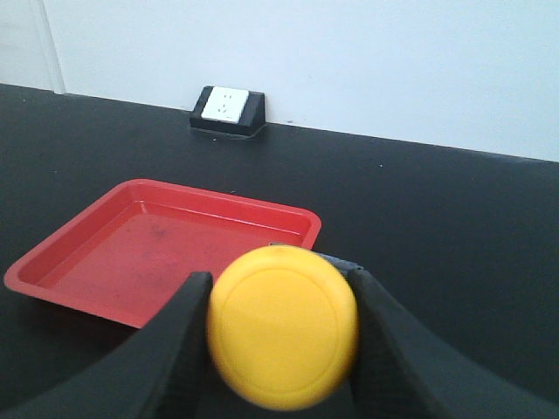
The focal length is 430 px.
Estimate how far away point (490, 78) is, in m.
0.789
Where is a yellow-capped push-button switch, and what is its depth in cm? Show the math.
Pixel: (282, 312)
Opposite edges: (207, 327), (357, 327)
Size in pixels = 357 − 207 = 150 px
True size ≈ 3.7 cm
Depth = focal length × true size / size in pixels = 430 × 3.7 / 150 = 10.6 cm
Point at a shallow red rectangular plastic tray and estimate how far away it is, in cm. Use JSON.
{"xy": [113, 264], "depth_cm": 56.5}
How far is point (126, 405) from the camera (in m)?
0.061
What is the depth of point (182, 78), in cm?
101.0
